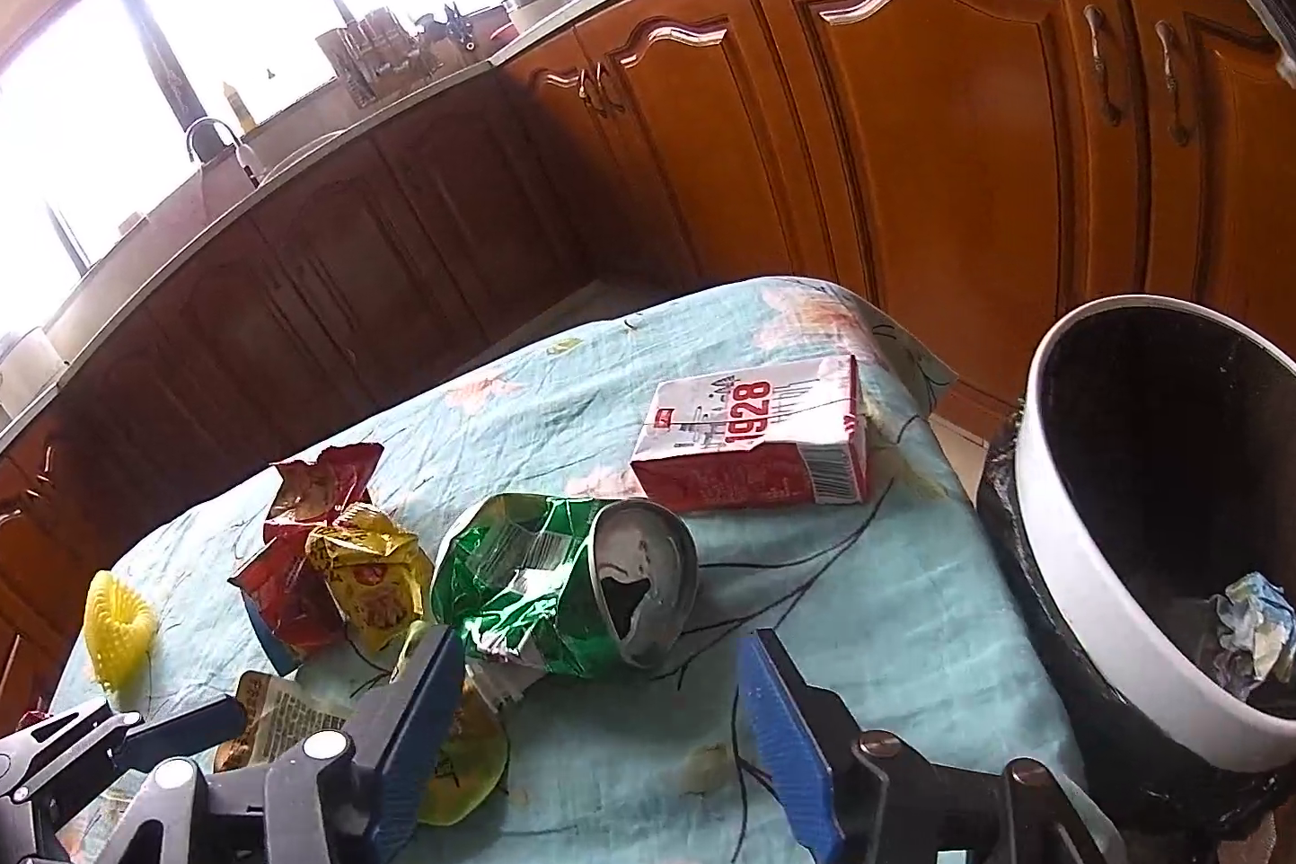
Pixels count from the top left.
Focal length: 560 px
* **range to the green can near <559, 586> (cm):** 16.2
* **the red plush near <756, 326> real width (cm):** no red plush in this image
